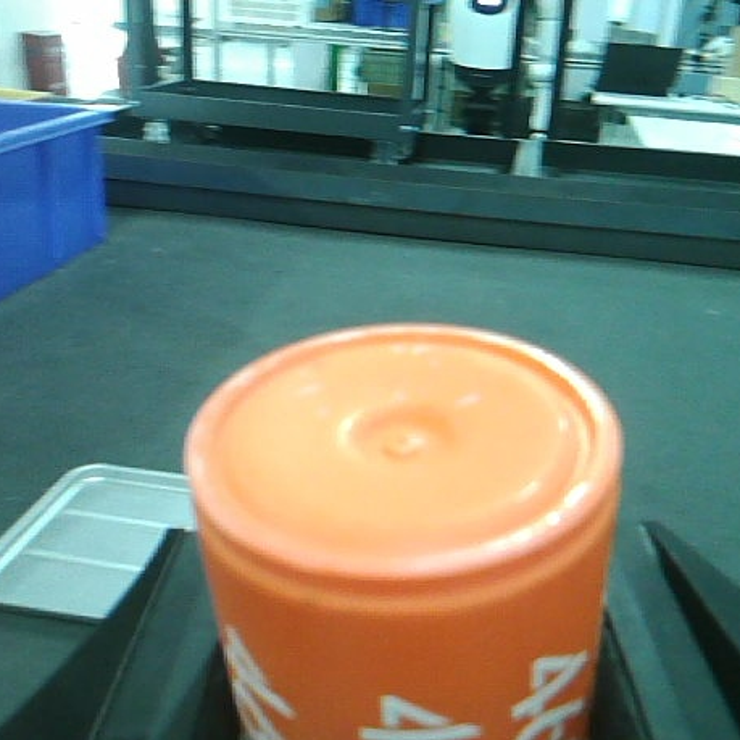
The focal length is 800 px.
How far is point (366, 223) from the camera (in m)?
1.185
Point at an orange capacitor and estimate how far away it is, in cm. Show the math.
Position in the image: (403, 516)
Edges: (202, 548), (610, 548)
Apparent span = 610 - 202 = 408 px
Physical span ≈ 4.2 cm
Depth = focal length * physical span / apparent span = 800 * 4.2 / 408 = 8.2 cm
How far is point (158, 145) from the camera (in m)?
1.266
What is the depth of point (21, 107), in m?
0.968
